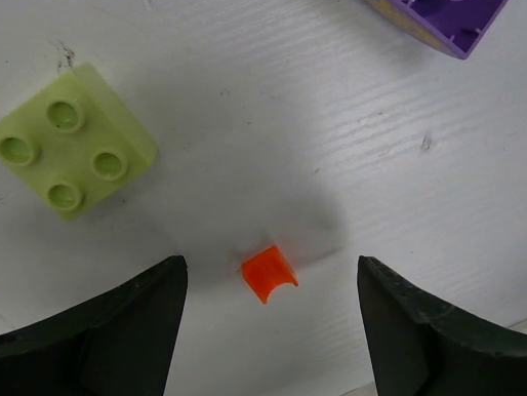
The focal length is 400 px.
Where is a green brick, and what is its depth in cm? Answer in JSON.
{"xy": [73, 143], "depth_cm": 10.6}
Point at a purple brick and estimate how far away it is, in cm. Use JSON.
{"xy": [447, 7], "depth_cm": 10.6}
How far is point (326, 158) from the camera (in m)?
0.142
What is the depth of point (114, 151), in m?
0.105
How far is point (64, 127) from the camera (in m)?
0.102
